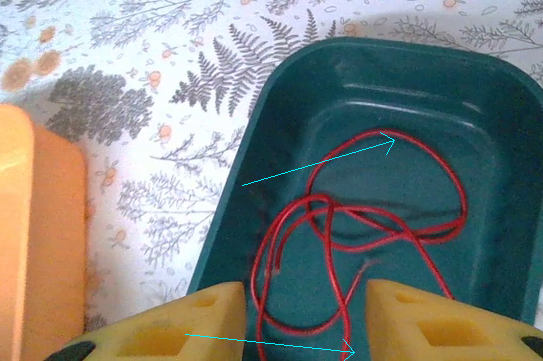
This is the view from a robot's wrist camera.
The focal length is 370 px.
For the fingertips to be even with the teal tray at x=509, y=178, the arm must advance 12.9 centimetres.
